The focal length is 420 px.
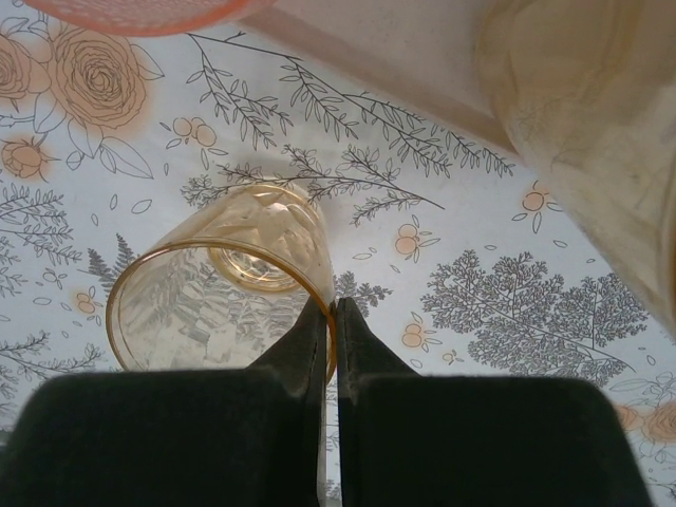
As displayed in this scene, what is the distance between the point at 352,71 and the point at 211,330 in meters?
0.120

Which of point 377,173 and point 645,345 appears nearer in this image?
point 377,173

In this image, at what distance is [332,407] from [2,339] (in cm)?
25.3

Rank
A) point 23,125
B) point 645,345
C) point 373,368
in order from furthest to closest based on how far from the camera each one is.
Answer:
point 645,345
point 23,125
point 373,368

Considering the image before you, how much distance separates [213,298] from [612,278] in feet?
0.638

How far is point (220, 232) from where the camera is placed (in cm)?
12.7

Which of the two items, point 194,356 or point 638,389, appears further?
point 638,389

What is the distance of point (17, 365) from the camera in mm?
255

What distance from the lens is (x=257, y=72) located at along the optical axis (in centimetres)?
16.8

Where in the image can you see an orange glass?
[212, 296]

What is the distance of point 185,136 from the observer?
0.598 ft

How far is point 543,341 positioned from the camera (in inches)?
9.00

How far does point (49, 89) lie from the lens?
0.573 ft

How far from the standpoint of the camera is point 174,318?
0.159m

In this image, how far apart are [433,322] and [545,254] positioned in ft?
0.218

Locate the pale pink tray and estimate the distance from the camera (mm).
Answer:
(400, 64), 162 mm

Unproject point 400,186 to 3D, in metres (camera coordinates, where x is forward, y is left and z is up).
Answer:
(0.189, -0.028, 0.030)

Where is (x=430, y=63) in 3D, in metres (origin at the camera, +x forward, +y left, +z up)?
(0.161, -0.035, 0.073)

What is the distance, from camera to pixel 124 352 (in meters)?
0.134

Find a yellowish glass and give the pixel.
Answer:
[590, 116]
